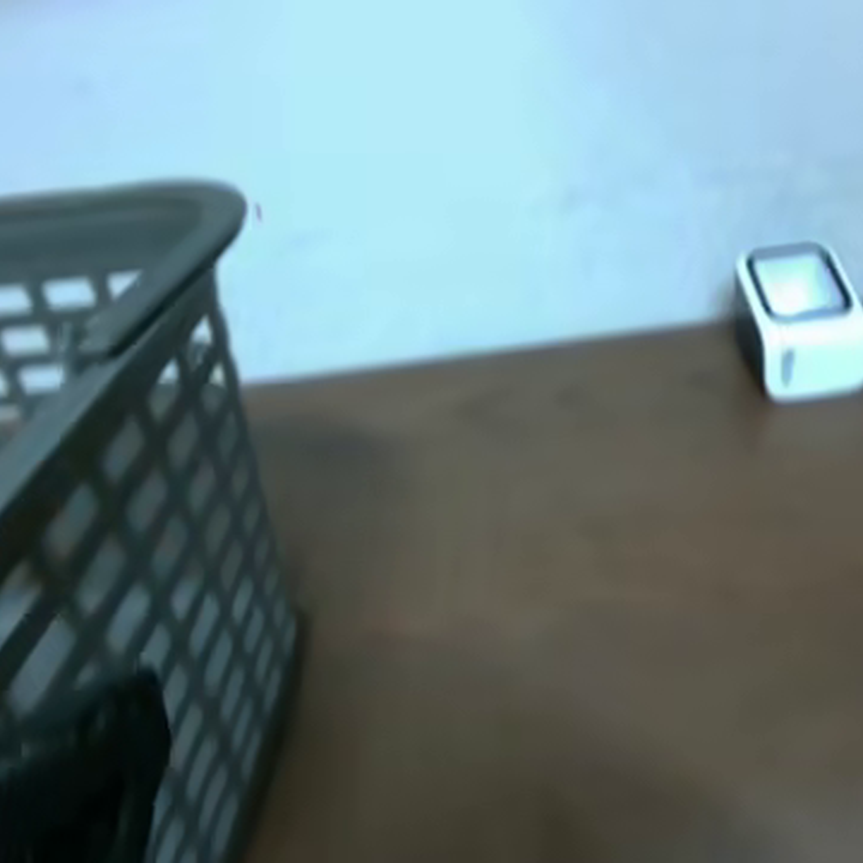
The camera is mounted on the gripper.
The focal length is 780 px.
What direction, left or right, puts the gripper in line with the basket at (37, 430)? Left
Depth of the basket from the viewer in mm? Around 212 millimetres
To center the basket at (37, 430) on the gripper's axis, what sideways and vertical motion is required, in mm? 134 millimetres to the left; 21 millimetres down
